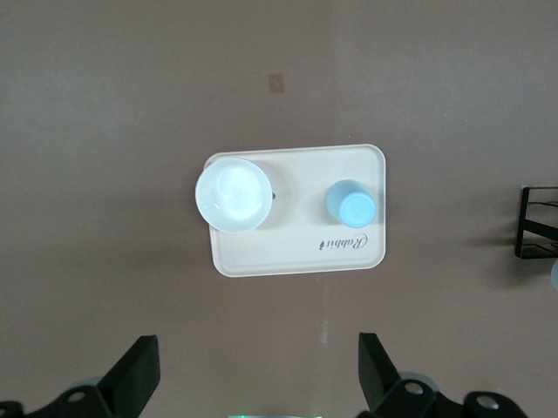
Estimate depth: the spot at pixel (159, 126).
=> 555 millimeters.
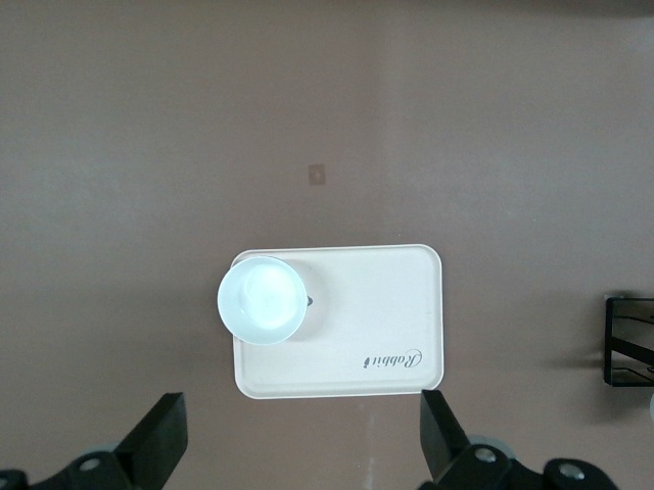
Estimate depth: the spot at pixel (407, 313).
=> 580 millimeters.
